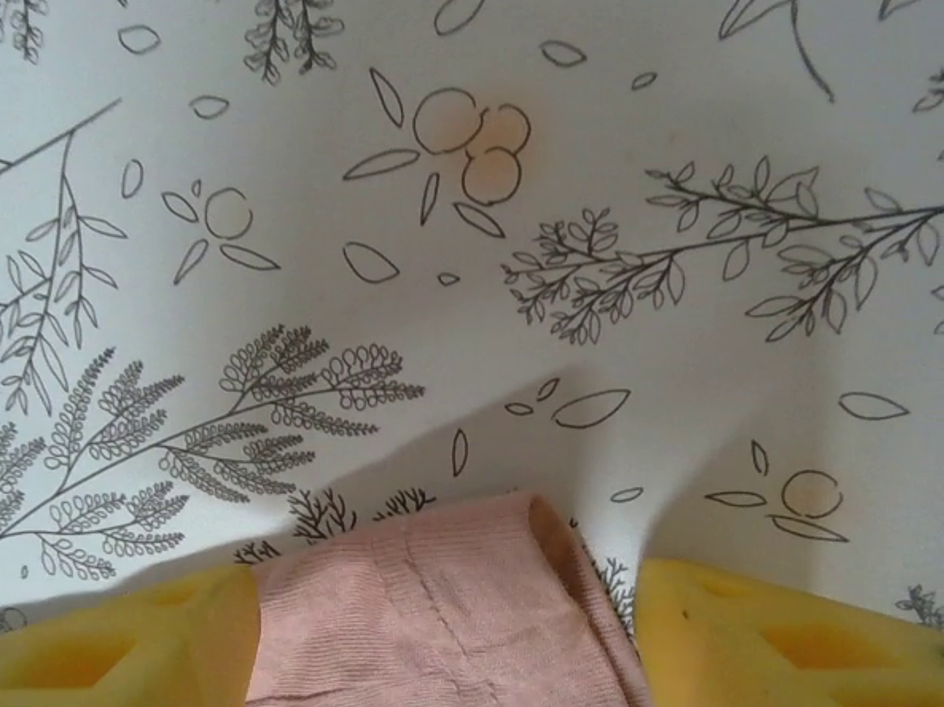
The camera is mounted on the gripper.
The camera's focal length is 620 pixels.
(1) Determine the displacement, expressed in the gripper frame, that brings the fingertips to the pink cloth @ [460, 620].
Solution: right: 2 millimetres, then down: 6 millimetres, then back: 0 millimetres
